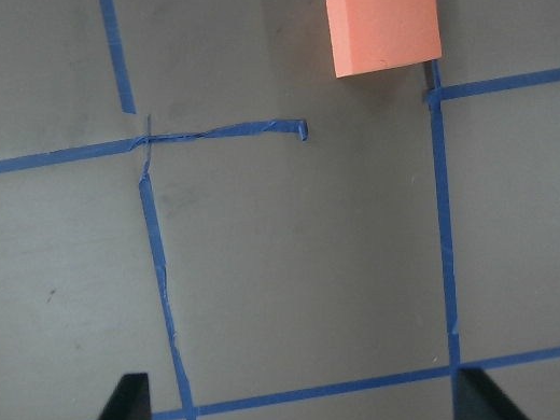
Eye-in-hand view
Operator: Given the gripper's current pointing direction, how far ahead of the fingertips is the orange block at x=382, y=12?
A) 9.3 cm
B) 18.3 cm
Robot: B
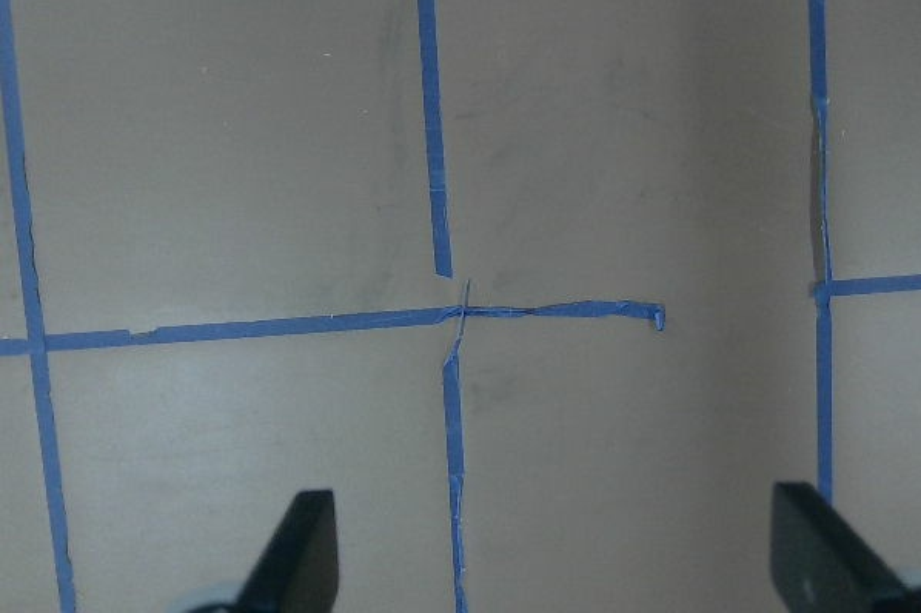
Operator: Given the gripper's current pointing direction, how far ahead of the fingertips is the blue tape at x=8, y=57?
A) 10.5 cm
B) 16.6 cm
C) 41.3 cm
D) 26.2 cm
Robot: D
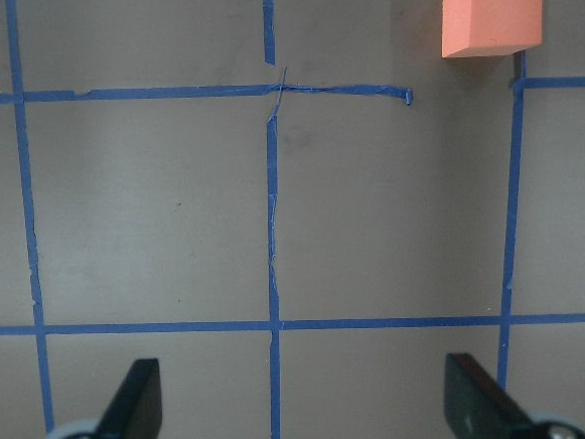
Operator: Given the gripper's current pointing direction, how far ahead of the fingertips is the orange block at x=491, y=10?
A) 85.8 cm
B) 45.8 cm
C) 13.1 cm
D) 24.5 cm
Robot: D
